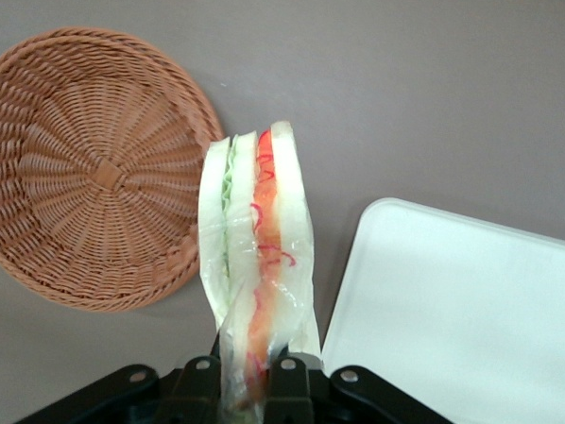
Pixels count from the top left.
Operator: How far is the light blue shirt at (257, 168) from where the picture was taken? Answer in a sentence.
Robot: No light blue shirt in view, so I can't say.
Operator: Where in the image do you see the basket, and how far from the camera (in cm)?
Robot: (83, 166), 41.8 cm
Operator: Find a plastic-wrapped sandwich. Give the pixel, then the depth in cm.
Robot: (256, 262), 15.5 cm
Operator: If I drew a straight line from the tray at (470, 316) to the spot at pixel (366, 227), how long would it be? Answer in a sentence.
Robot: It comes to 16.9 cm.
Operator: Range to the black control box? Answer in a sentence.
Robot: There isn't a black control box in this view.
